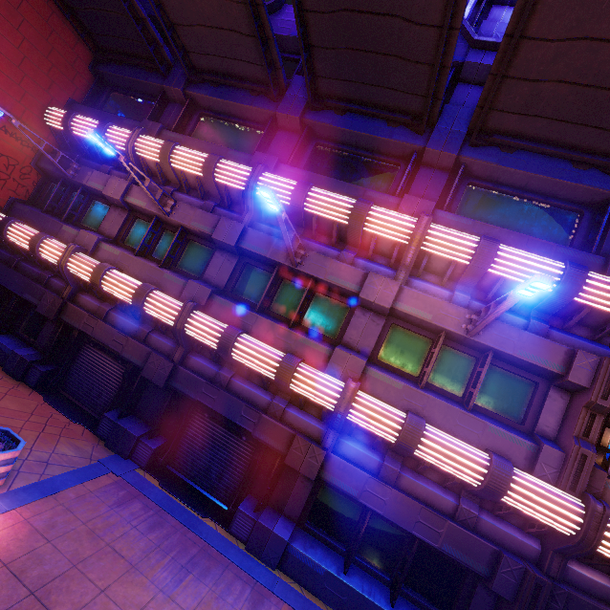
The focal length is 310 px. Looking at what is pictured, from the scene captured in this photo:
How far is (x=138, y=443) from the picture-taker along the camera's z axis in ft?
29.1

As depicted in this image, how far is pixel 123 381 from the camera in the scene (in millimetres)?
9868

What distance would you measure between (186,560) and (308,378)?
15.1ft

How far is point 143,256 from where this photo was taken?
10.8m

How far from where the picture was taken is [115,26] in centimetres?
1112

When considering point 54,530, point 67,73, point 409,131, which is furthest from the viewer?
point 67,73

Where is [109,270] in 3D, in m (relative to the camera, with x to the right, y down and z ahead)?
(-6.28, -1.12, 9.84)

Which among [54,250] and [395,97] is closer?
[395,97]

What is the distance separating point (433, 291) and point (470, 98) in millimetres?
6228

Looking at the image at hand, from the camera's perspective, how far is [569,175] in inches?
309

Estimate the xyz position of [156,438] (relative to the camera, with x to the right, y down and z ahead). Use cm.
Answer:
(-444, 399, 915)

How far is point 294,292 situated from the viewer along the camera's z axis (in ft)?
31.4

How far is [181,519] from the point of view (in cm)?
752

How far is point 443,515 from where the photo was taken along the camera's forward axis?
22.9ft

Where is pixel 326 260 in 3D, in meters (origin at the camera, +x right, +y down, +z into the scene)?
(0.62, -1.28, 8.79)

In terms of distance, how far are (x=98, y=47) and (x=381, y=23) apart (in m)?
12.2

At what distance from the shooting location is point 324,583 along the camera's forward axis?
281 inches

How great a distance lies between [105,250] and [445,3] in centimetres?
1155

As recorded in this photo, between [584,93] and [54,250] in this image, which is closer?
[584,93]

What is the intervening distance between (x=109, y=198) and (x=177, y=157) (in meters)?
3.26

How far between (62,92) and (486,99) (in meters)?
15.4

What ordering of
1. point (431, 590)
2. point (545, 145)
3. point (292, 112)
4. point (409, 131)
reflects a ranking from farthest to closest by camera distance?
point (292, 112), point (409, 131), point (545, 145), point (431, 590)

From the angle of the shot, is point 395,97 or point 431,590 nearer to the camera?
point 431,590
